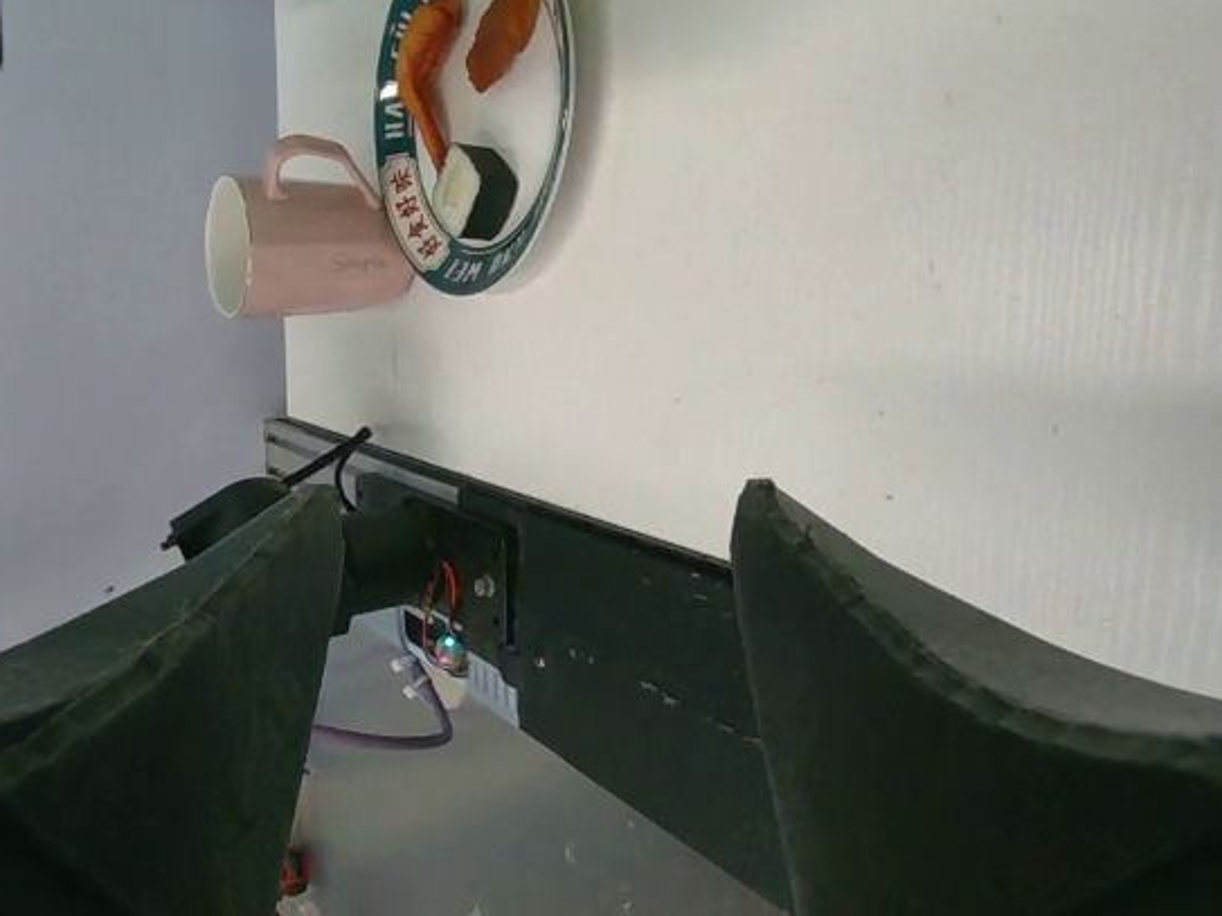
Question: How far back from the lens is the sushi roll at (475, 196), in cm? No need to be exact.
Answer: approx. 49 cm

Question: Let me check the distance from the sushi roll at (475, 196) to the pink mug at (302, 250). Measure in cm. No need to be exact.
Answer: approx. 12 cm

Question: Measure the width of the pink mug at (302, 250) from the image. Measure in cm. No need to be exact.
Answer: approx. 11 cm

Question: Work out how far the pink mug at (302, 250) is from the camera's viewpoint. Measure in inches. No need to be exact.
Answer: approx. 21 in

